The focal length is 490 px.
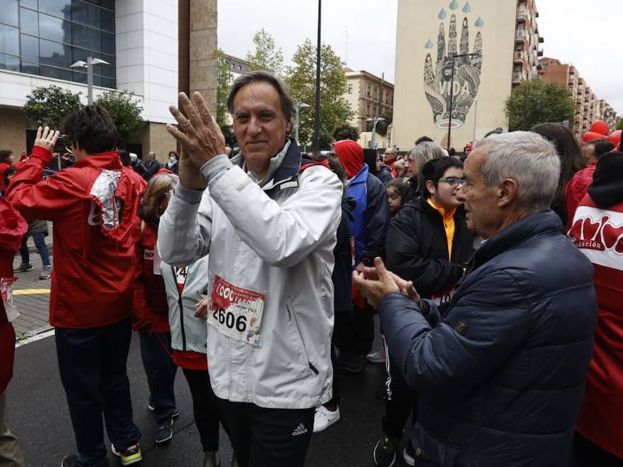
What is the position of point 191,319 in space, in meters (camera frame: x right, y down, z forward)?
(-0.67, 0.48, 2.70)

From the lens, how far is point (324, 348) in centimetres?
184

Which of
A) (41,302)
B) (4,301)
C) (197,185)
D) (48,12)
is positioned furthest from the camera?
(48,12)

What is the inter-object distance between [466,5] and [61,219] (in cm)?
6248

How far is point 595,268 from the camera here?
6.36 feet

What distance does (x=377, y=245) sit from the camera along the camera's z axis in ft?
14.8

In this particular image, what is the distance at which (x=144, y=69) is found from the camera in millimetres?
27411

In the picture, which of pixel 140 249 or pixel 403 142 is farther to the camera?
pixel 403 142

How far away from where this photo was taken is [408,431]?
381 centimetres

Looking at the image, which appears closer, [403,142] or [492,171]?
[492,171]

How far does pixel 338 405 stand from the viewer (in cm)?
397

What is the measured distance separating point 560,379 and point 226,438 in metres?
2.57

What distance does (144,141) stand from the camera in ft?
94.8

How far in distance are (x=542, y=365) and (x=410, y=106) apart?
6160 cm

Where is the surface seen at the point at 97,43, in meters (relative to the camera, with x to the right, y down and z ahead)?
(-12.34, -10.97, 26.83)

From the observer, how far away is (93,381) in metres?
2.76

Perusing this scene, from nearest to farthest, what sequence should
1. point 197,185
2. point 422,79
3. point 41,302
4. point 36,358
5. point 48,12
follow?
point 197,185 < point 36,358 < point 41,302 < point 48,12 < point 422,79

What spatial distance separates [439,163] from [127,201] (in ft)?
6.50

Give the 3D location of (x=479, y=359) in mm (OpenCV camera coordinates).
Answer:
(460, 346, 1420)

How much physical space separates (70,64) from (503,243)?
28.7 metres

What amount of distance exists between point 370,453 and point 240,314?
213cm

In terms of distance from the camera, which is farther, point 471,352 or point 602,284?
point 602,284

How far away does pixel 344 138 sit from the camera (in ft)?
20.7
